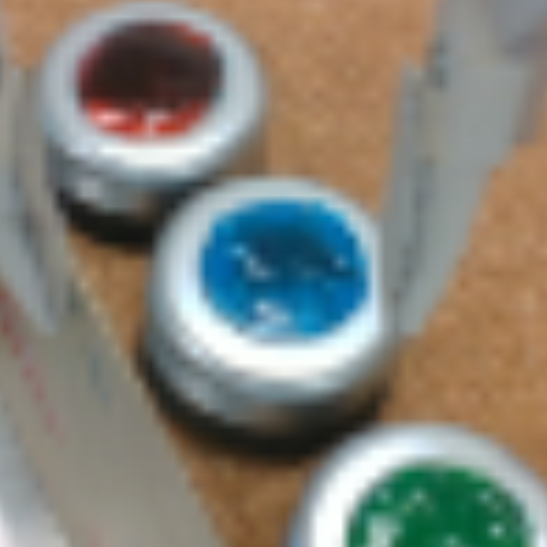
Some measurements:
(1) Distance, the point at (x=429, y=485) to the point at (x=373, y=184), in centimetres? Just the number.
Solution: 12.2
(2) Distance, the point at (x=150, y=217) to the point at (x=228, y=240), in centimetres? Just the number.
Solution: 4.1
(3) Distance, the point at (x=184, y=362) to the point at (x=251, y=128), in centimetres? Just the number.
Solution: 7.5
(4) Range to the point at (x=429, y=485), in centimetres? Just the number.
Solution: 26.6
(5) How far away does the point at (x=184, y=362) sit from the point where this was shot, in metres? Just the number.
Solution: 0.288
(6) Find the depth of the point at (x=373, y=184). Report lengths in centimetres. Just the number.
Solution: 36.1
